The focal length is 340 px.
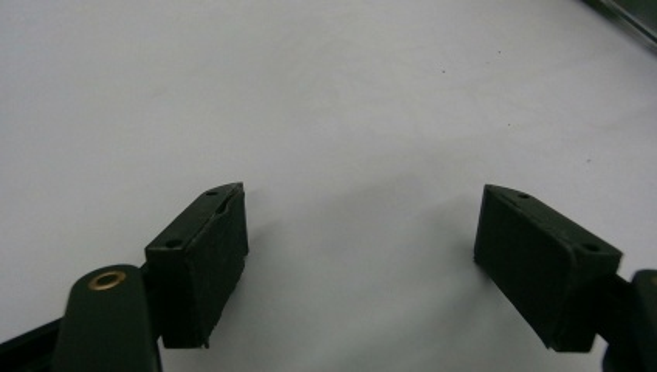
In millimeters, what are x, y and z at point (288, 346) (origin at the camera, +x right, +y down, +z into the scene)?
(-14, 60, 125)

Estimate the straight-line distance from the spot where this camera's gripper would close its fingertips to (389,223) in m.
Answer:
0.047

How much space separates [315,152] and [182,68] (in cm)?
9.3

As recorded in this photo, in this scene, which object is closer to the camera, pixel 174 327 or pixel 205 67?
pixel 174 327

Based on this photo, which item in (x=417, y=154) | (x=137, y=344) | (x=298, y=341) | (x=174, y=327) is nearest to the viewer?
(x=137, y=344)

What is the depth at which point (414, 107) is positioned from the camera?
0.197 metres

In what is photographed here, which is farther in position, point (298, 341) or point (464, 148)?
point (464, 148)

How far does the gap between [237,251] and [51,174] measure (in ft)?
0.360

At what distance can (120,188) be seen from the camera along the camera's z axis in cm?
15.0

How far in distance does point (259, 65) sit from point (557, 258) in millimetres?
176

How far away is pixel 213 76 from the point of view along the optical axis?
18.8 centimetres

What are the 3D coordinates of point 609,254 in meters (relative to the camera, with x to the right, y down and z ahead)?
(0.059, 0.015, 0.070)

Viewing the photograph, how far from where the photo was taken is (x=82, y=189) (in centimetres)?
14.7

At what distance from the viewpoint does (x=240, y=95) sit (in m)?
0.183

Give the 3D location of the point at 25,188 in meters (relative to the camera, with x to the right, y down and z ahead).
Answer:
(-0.132, 0.001, 0.145)

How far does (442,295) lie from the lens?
0.458 feet

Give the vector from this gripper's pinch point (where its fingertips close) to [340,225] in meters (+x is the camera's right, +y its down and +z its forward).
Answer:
(-0.005, 0.011, 0.039)

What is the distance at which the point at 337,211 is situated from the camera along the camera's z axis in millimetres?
155

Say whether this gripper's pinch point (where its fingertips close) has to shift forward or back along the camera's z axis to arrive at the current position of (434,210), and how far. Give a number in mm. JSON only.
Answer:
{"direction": "forward", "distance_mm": 49}

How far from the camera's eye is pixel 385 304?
136 mm

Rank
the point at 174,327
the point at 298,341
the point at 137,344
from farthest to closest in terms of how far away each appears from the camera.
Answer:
the point at 298,341 → the point at 174,327 → the point at 137,344

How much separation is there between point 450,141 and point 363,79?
64 millimetres

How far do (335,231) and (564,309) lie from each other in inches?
3.54

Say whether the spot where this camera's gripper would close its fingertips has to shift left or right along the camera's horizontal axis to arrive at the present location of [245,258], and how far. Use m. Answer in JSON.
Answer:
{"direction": "left", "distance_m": 0.043}

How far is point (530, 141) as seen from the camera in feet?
0.639

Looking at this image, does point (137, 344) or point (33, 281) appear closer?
point (137, 344)
